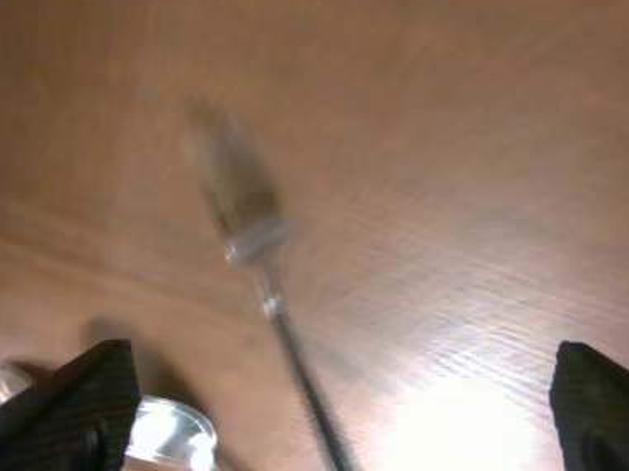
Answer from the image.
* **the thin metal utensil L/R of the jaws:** Left
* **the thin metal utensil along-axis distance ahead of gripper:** 0.112 metres
